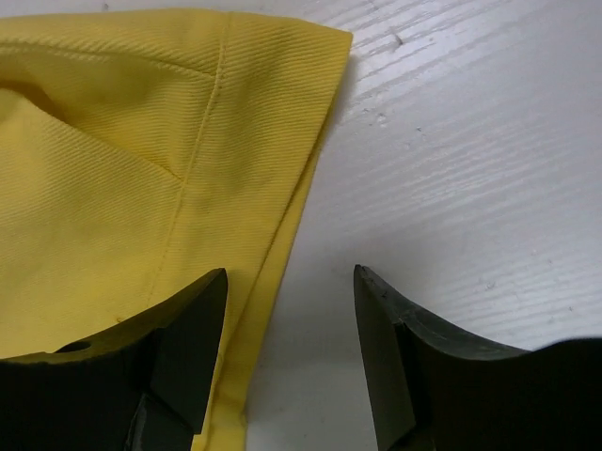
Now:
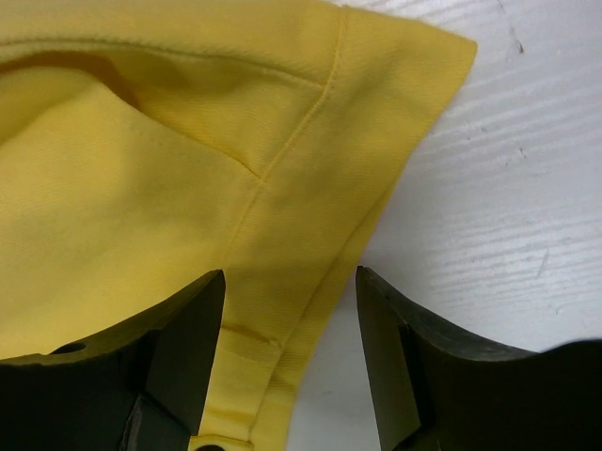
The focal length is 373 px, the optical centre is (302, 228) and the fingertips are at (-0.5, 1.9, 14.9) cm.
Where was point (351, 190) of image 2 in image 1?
[268, 183]
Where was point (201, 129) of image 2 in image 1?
[125, 140]
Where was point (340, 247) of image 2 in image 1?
[267, 247]
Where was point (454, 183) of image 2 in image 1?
[366, 168]
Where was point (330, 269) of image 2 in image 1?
[260, 272]
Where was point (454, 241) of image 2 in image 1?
[379, 228]
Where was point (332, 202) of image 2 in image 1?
[253, 198]
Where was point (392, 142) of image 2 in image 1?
[296, 131]
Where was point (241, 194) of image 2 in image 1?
[168, 199]
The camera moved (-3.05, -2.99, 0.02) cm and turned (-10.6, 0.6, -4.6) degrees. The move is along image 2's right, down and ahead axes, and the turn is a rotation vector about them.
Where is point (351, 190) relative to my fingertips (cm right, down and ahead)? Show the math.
Match in image 1: (268, 183)
Lens distortion: small
Without the rotation = (268, 183) rotated by (10.6, -0.6, 4.6) degrees = (269, 108)
Shift in x = 269 - 351 = -82 px
Pixels from centre = 269 - 302 = -33 px
Depth = (focal length * move right - pixels from centre * move ahead) / shift = (373 * (-3.05) - (-33) * 0.02) / (-82) = (-1137.65 - (-0.66)) / (-82) = -1136.99 / (-82) = 13.9 cm
Right of the camera = (x - centre x) * depth / focal length = (351 - 302) * 13.9 / 373 = 1.8 cm
Down from the camera = (y - centre y) * depth / focal length = (190 - 228) * 13.9 / 373 = -1.4 cm
Offset = (right, down, depth) - fingertips = (1.8, -1.4, 13.9) - (-0.5, 1.9, 14.9) = (2.3, -3.3, -1.0) cm
Is that point where the fingertips would close? no
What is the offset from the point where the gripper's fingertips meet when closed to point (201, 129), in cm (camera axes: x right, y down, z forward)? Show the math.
Match in image 1: (125, 140)
Lens distortion: small
Without the rotation = (125, 140) rotated by (10.6, -0.6, 4.6) degrees = (119, 47)
Shift in x = 119 - 201 = -82 px
Pixels from centre = 119 - 302 = -183 px
Depth = (focal length * move right - pixels from centre * move ahead) / shift = (373 * (-3.05) - (-183) * 0.02) / (-82) = (-1137.65 - (-3.66)) / (-82) = -1133.99 / (-82) = 13.8 cm
Right of the camera = (x - centre x) * depth / focal length = (201 - 302) * 13.8 / 373 = -3.7 cm
Down from the camera = (y - centre y) * depth / focal length = (129 - 228) * 13.8 / 373 = -3.7 cm
Offset = (right, down, depth) - fingertips = (-3.7, -3.7, 13.8) - (-0.5, 1.9, 14.9) = (-3.2, -5.6, -1.1) cm
Is that point where the fingertips would close? no
